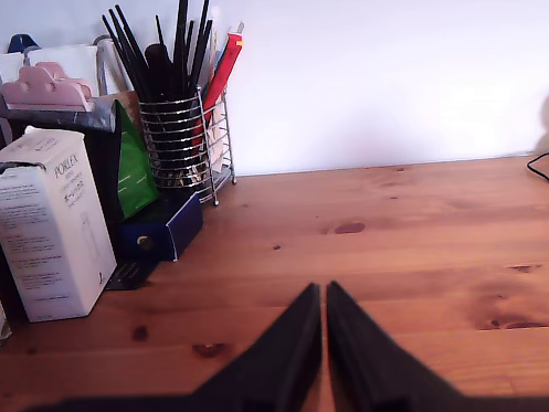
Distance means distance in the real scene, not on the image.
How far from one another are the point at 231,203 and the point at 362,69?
0.284 m

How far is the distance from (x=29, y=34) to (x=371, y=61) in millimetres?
510

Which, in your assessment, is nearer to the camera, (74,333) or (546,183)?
(74,333)

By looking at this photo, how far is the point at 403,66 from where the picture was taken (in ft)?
2.418

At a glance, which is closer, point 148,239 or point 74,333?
point 74,333

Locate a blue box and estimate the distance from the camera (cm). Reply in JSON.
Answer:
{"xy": [160, 228], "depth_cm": 57.1}

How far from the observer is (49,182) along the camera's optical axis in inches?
17.52

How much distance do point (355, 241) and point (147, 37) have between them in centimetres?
44.6

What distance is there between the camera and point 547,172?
687 millimetres

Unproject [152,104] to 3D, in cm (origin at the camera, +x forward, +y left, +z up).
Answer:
(66.1, 15.7, 13.3)

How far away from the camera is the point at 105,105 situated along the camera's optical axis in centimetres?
54.5

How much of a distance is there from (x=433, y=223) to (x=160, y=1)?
0.498 metres

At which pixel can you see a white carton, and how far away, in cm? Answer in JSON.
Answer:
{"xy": [51, 223], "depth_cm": 45.7}

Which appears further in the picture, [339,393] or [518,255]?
[518,255]

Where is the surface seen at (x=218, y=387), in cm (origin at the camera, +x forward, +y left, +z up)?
(8.4, 0.9, -3.0)

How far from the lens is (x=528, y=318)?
1.310 ft

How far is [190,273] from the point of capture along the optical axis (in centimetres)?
55.7

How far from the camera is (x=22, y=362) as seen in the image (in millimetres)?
448

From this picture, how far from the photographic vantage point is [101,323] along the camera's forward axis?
0.489 metres
